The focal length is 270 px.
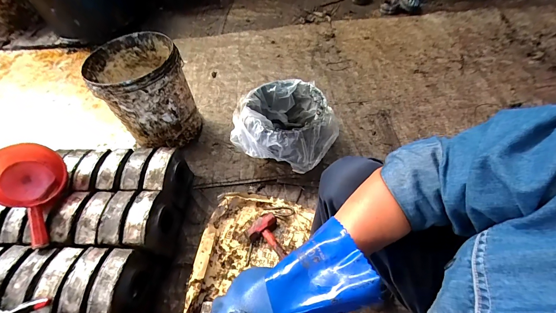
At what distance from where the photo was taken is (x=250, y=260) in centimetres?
81.2

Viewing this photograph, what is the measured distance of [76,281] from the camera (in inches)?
25.24

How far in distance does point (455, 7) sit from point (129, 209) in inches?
56.83

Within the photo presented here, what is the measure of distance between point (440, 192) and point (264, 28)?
4.535ft

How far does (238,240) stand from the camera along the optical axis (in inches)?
33.13

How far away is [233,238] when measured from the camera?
0.843 meters

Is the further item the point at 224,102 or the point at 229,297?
the point at 224,102

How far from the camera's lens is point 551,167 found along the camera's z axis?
20.1cm

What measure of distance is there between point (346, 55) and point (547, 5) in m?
0.839

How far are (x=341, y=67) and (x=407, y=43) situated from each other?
11.06 inches

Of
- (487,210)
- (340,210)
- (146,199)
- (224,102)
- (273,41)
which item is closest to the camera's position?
(487,210)

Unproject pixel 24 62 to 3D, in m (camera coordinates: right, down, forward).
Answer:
(-1.356, -0.502, 1.436)

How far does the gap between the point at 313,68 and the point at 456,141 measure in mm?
961

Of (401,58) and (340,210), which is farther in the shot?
(401,58)

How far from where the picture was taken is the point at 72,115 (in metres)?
1.325

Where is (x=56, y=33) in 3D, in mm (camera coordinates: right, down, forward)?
(-1275, -705, 1543)

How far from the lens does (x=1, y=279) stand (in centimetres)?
65.4

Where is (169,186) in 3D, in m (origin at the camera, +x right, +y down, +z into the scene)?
(-0.336, 0.094, 0.832)

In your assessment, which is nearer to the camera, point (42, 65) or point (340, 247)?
point (340, 247)

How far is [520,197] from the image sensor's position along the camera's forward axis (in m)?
0.217

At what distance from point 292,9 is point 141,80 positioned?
962 mm

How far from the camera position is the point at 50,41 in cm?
152.3

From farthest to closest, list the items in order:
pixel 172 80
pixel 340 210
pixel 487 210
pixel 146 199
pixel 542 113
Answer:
pixel 172 80
pixel 146 199
pixel 340 210
pixel 487 210
pixel 542 113
